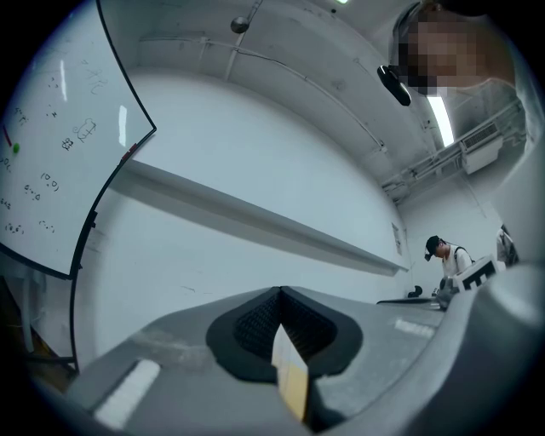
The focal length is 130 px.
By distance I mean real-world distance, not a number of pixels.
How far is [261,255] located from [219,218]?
1.070 feet

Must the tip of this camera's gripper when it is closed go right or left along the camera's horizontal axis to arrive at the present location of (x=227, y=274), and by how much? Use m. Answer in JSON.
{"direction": "left", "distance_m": 0.261}

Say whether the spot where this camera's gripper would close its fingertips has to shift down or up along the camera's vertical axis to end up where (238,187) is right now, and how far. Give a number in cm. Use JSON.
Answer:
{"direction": "up", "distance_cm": 22.5}

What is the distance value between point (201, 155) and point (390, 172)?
8.804 feet

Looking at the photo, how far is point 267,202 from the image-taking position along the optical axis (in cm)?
68.7

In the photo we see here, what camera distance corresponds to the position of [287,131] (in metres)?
1.08

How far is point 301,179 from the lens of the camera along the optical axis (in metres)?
0.90

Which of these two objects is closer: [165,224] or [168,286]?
[168,286]

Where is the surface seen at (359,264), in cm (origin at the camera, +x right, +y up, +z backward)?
(84.0, -43.9, -113.2)

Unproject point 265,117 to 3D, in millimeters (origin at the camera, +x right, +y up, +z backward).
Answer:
(-106, 964, -1008)

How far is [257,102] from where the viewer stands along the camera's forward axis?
3.535 ft

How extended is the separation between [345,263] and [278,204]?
0.82 meters

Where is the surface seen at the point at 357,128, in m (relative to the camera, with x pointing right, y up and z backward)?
(1.081, 1.249, -1.333)

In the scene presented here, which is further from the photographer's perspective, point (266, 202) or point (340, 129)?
point (340, 129)

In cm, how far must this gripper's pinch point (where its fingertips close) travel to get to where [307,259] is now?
81.8

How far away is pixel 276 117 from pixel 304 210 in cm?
106.4

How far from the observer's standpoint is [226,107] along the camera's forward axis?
2.744ft

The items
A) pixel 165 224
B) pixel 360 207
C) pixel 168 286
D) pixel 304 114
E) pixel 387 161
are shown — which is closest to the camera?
pixel 168 286

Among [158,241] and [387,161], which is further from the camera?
[387,161]

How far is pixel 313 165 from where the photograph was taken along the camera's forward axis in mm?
1043

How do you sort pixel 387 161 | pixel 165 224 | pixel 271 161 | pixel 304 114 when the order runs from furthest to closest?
pixel 387 161 > pixel 304 114 > pixel 271 161 > pixel 165 224

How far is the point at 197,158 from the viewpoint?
57.9cm

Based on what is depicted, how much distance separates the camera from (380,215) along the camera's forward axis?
1.45m

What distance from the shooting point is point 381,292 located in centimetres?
119.7

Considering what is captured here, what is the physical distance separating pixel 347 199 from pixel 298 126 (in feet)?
3.16

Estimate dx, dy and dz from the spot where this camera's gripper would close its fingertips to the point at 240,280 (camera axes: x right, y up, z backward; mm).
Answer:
(-199, -263, -523)

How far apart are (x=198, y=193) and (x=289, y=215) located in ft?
1.71
